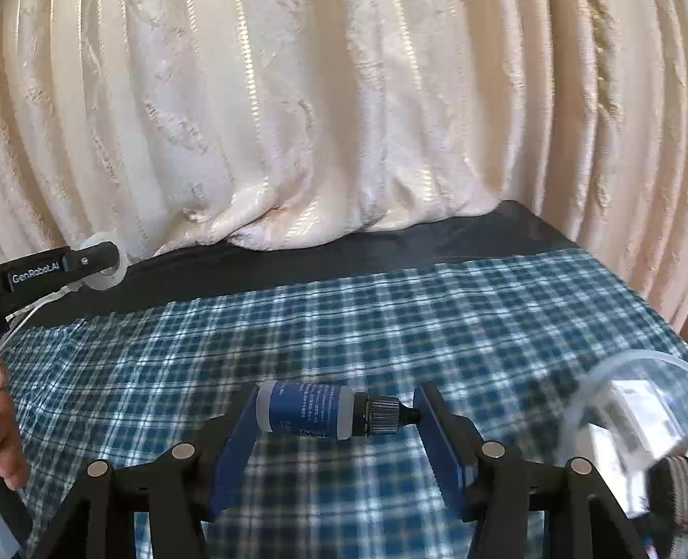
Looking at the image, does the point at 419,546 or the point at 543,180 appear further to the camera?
the point at 543,180

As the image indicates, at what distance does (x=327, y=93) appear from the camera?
370mm

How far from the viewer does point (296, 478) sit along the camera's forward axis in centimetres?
17.6

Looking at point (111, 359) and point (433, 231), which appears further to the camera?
point (433, 231)

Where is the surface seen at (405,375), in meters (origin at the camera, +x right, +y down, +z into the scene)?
(0.049, 0.075, 0.239)

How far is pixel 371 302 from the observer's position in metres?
0.32

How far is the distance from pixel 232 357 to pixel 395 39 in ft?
1.45

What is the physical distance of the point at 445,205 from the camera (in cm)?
44.5

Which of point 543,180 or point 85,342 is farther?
point 543,180

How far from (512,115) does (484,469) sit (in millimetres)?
478

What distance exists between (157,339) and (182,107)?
302mm

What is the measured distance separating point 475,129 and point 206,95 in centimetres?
40.0

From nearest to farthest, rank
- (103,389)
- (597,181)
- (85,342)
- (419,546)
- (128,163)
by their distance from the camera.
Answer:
1. (419,546)
2. (103,389)
3. (85,342)
4. (128,163)
5. (597,181)

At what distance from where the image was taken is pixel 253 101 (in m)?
0.37

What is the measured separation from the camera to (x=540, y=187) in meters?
0.48

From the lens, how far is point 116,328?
1.125ft

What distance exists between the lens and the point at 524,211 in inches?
18.95

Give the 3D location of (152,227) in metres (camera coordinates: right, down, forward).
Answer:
(-0.305, -0.089, 0.437)

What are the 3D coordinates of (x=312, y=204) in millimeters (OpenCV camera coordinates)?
(-43, -106, 436)

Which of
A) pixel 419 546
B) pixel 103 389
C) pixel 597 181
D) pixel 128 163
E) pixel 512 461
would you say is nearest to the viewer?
pixel 512 461

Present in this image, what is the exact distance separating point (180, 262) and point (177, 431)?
0.32 meters

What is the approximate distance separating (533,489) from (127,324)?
44.4cm

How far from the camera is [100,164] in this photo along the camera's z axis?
0.38 metres
